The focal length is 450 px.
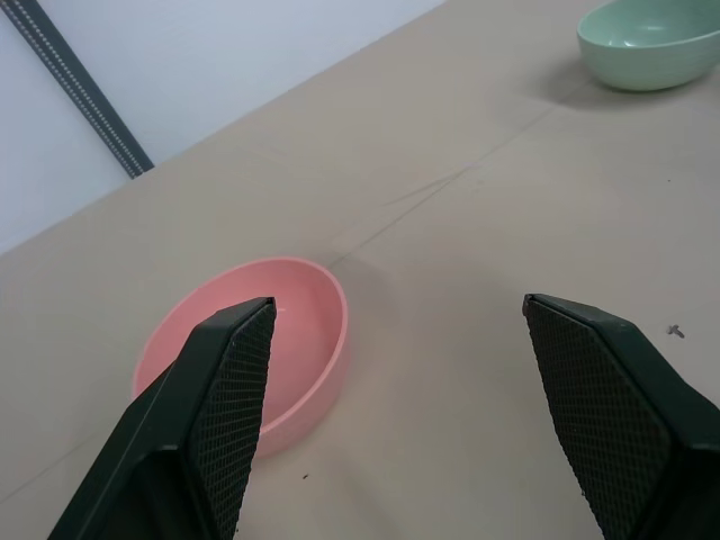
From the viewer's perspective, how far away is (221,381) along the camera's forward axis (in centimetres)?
6.7

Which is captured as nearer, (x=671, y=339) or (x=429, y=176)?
(x=671, y=339)

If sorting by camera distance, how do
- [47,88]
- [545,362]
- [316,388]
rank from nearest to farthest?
[545,362] < [316,388] < [47,88]

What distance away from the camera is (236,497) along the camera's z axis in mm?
73

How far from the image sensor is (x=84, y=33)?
0.597m

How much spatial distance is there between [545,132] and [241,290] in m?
0.310

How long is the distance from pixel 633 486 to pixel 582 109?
434 millimetres

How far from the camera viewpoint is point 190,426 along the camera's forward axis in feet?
0.191

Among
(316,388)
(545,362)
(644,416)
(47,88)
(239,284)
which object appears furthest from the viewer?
(47,88)

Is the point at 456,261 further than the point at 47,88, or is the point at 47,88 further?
the point at 47,88

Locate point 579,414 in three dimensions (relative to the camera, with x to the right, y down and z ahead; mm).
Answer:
(39, 26, 78)

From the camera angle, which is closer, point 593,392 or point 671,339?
point 593,392

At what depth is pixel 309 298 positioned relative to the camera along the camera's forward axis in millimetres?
305

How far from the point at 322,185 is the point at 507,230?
8.29 inches

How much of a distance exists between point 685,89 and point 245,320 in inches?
18.33

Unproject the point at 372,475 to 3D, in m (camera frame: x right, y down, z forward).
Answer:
(0.007, 0.108, 0.234)

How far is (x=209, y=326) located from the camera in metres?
0.077

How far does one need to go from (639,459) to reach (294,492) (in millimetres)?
213

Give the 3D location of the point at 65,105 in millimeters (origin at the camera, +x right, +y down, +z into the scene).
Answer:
(-419, -238, 623)

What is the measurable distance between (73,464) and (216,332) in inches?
12.28

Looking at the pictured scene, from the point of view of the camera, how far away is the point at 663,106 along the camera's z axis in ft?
1.250

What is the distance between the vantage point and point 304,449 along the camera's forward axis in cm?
25.3

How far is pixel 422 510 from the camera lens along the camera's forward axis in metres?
0.214
